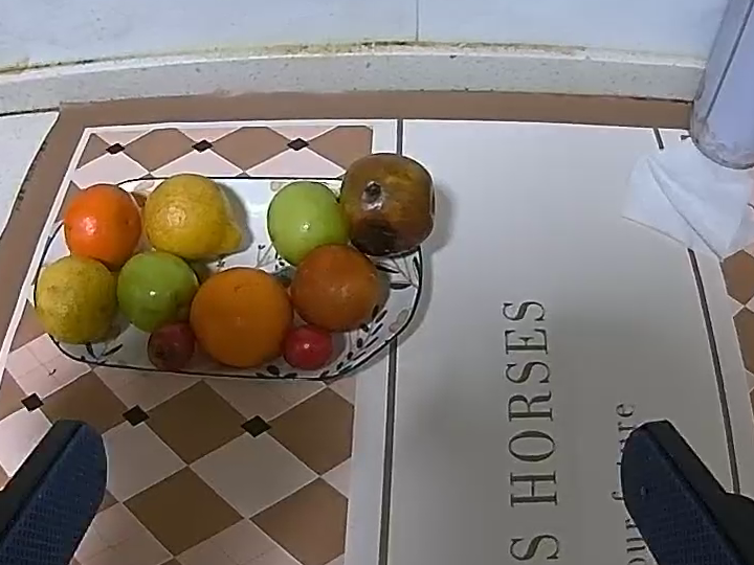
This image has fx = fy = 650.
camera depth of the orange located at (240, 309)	15.0 inches
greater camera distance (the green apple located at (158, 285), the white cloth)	the white cloth
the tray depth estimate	17.0 inches
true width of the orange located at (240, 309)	2.4 inches
